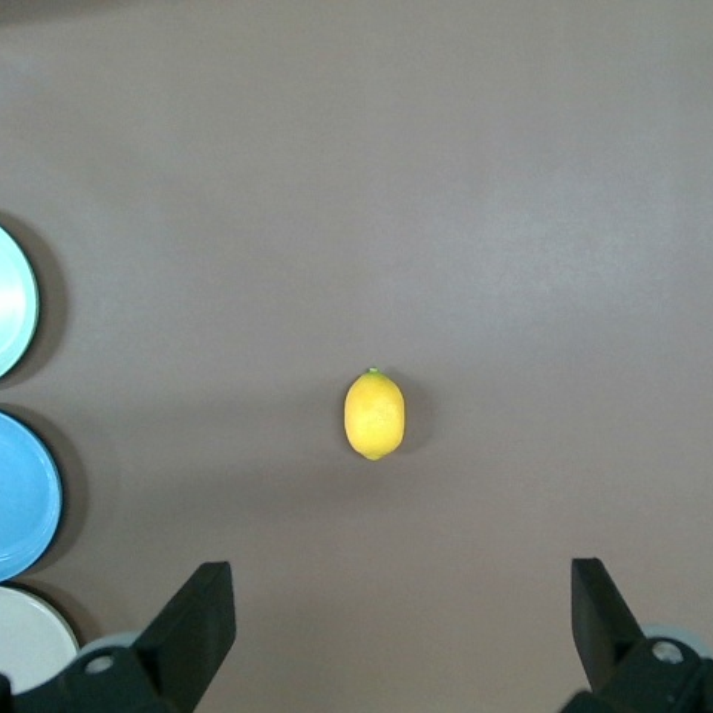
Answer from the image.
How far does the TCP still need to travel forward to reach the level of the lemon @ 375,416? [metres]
About 0.395 metres

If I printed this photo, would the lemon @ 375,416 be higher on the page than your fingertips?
Yes

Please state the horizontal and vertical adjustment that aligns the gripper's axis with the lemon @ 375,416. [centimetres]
Left 5.0 centimetres, down 4.2 centimetres

